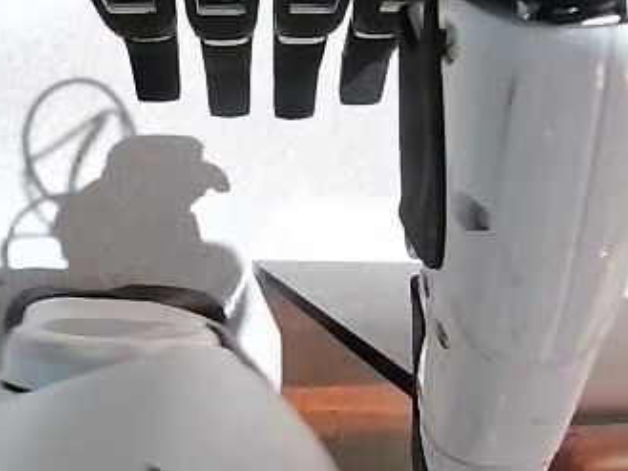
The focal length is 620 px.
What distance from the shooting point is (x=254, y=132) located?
1.866ft

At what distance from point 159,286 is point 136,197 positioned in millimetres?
81

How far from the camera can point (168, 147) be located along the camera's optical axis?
0.545m

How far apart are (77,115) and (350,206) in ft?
0.870

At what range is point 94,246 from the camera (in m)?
0.525

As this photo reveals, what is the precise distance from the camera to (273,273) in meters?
0.507

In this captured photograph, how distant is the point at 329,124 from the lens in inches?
23.23

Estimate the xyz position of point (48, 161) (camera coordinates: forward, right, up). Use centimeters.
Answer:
(51.5, -22.9, 6.4)

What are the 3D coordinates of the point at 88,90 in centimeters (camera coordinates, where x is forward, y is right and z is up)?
(52.6, -20.1, 12.9)

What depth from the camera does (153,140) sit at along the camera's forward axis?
0.541 m

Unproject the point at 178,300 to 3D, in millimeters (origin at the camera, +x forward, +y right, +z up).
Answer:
(538, -117, -55)

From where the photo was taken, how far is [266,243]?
1.867 ft

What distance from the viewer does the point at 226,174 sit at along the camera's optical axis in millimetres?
560

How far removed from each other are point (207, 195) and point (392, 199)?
181 mm

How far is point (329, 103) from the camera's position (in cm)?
59.1
